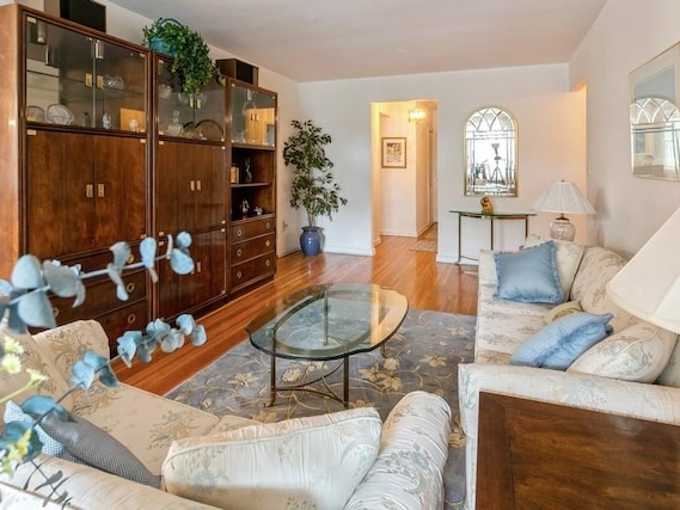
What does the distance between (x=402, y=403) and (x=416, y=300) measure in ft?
11.3

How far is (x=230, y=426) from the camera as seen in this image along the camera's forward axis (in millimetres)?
1628

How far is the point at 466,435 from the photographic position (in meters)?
1.70

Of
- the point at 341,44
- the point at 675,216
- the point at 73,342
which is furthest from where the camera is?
the point at 341,44

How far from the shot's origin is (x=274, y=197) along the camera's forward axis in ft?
17.7

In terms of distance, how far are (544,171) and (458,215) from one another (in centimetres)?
122

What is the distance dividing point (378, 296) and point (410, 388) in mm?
861

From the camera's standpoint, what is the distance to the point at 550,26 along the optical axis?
4504 mm

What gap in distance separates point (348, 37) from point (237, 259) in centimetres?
250

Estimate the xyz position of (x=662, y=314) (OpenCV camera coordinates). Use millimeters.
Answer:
(502, 93, 748)

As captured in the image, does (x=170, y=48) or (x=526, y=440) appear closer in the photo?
(x=526, y=440)

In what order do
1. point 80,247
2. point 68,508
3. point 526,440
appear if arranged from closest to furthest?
point 68,508 < point 526,440 < point 80,247

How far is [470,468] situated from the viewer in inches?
66.2

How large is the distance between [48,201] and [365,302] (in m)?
2.10

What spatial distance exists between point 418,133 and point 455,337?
21.0 ft

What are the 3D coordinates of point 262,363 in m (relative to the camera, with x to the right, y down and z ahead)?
(-0.53, 0.74, 3.21)

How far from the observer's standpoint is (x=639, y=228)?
293 centimetres

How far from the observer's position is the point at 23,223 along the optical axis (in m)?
2.58

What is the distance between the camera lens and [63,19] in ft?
9.10

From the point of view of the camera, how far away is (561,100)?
19.8 feet

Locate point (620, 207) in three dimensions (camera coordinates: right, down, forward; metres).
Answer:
(1.98, -0.34, 3.39)

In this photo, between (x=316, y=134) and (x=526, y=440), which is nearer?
(x=526, y=440)
